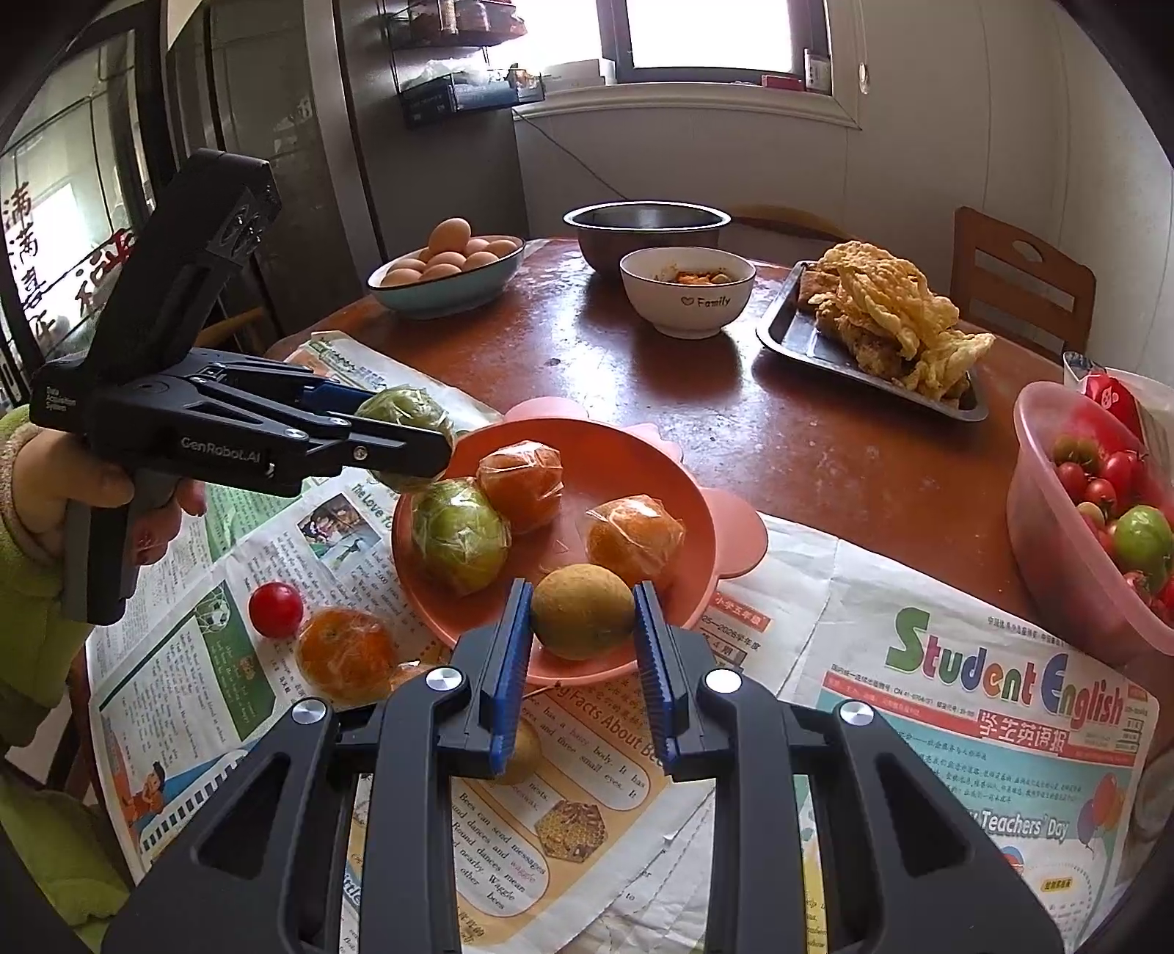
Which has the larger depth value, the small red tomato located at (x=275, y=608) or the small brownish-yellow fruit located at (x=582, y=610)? the small red tomato
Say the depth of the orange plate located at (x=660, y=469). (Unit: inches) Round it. roughly 9 inches
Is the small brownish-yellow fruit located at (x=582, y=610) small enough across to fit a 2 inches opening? yes
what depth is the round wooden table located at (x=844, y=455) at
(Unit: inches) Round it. roughly 10 inches
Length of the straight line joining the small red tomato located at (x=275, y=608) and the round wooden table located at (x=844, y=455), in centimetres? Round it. roughly 33 centimetres
